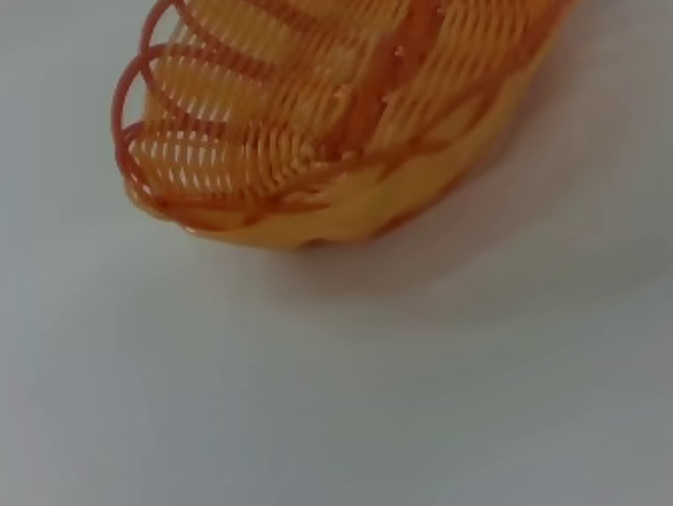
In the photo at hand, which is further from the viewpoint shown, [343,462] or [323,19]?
[323,19]

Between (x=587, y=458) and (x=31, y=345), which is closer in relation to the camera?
(x=587, y=458)

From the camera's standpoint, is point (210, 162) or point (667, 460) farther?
point (210, 162)

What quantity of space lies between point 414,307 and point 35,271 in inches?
5.30

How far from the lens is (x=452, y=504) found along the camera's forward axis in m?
0.294

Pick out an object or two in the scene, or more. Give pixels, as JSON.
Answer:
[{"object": "basket", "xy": [331, 95]}]

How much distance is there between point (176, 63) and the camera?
38.2 centimetres

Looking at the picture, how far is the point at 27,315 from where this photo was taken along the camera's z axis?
38.7cm

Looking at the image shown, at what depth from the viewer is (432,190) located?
35.1 centimetres

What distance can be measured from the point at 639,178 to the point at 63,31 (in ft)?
0.861

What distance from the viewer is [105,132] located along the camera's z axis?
17.42 inches

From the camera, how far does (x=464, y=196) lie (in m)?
0.363

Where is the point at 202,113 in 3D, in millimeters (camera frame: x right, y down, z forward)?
(-42, -43, 378)

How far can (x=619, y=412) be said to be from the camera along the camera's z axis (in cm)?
29.7

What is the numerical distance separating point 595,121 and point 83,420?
0.174 m

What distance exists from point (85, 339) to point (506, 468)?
0.463 ft

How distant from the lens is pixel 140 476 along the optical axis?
0.329m

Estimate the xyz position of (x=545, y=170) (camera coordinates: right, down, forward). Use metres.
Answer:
(0.062, -0.025, 0.360)
